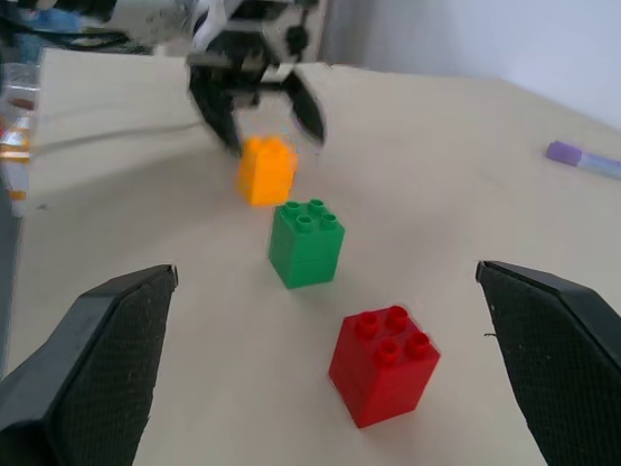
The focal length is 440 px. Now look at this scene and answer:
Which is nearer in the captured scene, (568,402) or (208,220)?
(568,402)

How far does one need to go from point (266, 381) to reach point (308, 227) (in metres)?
0.085

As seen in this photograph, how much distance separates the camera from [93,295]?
0.075m

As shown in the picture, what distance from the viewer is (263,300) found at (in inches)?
9.87

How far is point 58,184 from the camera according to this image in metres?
0.316

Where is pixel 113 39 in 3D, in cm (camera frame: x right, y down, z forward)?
(-16.5, -16.2, 36.9)

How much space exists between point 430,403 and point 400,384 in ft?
0.114

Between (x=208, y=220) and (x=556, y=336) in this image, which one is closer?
(x=556, y=336)

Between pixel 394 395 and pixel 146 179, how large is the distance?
9.87 inches

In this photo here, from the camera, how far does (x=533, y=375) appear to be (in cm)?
8.0

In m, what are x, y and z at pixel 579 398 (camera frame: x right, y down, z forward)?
(0.042, 0.026, 0.068)

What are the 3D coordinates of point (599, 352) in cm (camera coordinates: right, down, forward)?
(4.2, 1.8, 6.4)

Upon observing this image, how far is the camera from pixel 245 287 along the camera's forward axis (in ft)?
0.846

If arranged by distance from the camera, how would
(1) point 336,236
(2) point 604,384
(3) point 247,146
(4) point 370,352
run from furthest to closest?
(3) point 247,146, (1) point 336,236, (4) point 370,352, (2) point 604,384

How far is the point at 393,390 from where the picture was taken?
18.4 cm

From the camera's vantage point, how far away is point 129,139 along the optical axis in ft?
1.290

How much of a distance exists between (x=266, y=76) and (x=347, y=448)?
31.1 cm

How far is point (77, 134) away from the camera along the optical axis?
0.386 m

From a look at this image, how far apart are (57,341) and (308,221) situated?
0.633 ft

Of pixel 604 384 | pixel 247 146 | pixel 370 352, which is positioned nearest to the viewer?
pixel 604 384

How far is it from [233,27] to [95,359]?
1.064ft

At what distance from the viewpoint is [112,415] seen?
0.067 m

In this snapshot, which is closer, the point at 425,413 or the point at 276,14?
the point at 425,413
